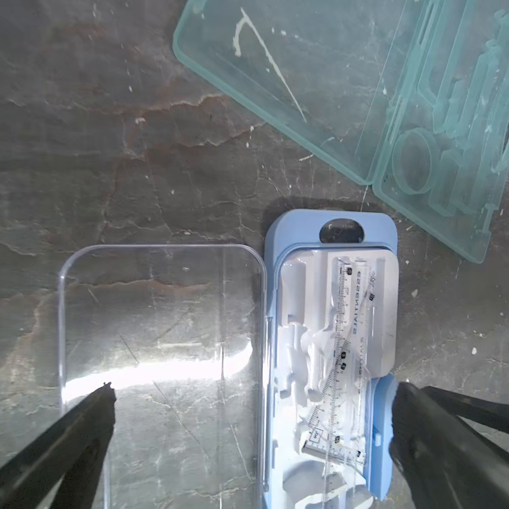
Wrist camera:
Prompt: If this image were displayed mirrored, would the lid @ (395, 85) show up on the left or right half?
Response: left

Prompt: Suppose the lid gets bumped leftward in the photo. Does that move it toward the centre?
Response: yes

